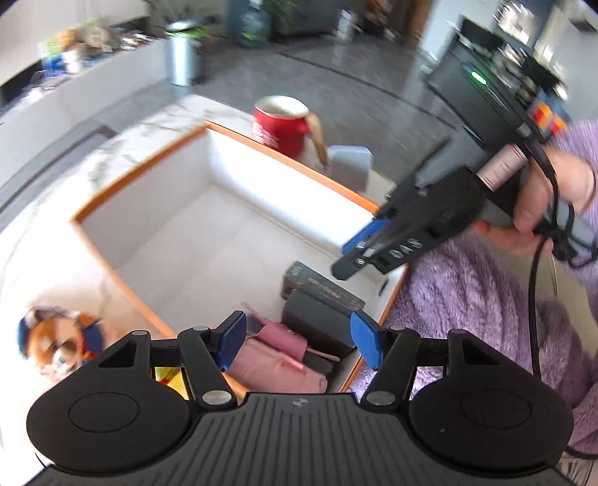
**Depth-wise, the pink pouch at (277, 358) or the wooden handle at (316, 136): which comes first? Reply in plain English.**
Comparing the pink pouch at (277, 358) with the wooden handle at (316, 136), the nearer to the camera is the pink pouch.

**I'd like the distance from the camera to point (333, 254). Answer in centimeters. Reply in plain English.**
Seen from the camera, point (333, 254) lies at a depth of 35.5 cm.

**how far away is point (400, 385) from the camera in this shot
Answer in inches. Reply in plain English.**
The range from the camera to point (400, 385) is 2.5 in.

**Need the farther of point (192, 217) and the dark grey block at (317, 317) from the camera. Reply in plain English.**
Checking point (192, 217) against the dark grey block at (317, 317), the farther from the camera turns out to be point (192, 217).

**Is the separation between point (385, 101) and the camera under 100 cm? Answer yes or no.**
no

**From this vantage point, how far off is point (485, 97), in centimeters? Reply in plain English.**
In camera coordinates, point (485, 97) has a depth of 9.8 cm.

